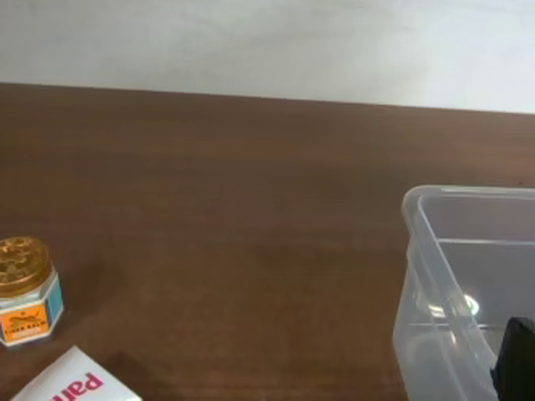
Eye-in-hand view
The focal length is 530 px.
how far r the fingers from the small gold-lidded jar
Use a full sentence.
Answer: The gap between the jaw tips and the small gold-lidded jar is about 219 mm.
